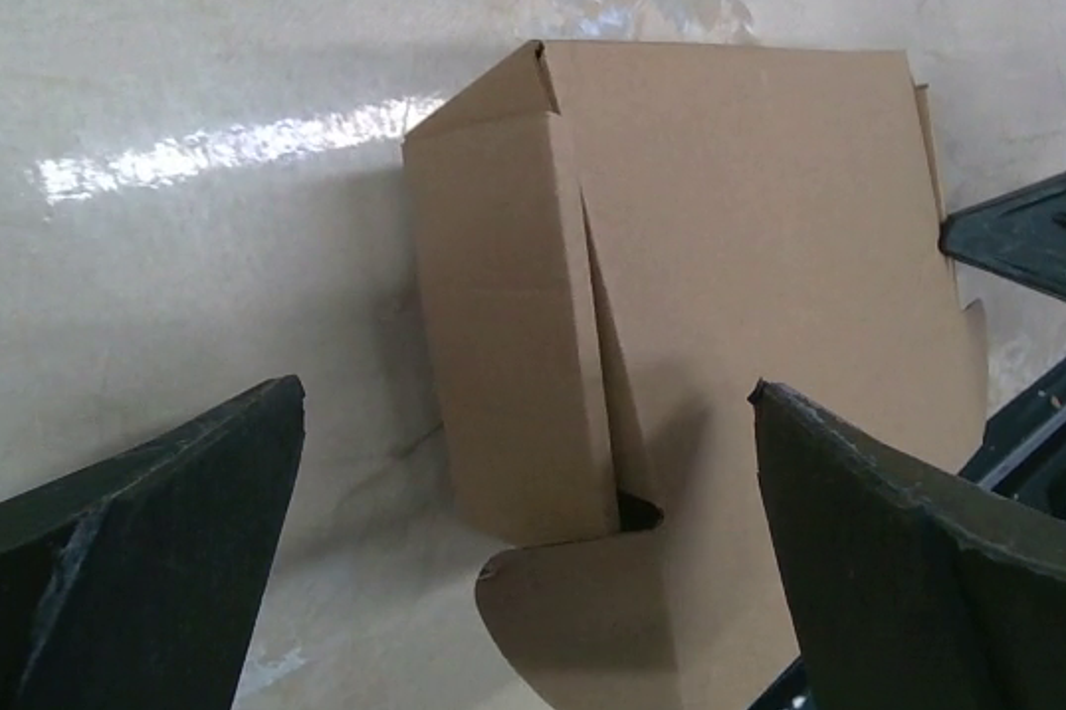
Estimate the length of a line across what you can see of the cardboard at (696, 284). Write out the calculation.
Physical span ≈ 13.8 cm
Opposite edges: (654, 44), (766, 683)
Apparent span = √((766 − 654)² + (683 − 44)²) = 649 px
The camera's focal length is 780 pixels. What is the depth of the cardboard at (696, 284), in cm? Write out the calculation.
Depth = focal length × physical span ÷ apparent span = 780 × 13.8 ÷ 649 = 16.6 cm
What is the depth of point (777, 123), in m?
0.19
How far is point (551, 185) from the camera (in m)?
0.14
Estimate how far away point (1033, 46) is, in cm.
41.7
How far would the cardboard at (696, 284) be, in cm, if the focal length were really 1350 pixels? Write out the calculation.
Depth = focal length × physical span ÷ apparent span = 1350 × 13.8 ÷ 649 = 28.7 cm
